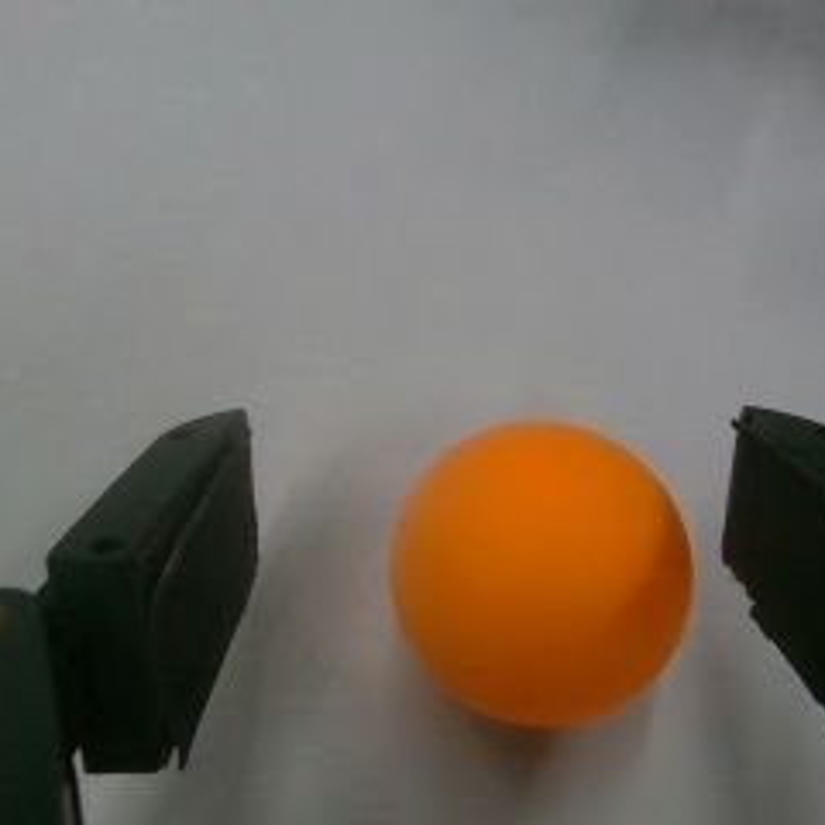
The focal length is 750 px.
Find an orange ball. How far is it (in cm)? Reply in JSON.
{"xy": [537, 562], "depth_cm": 9.1}
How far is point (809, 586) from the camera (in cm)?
8.1
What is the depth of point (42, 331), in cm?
13.7
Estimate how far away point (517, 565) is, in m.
0.09
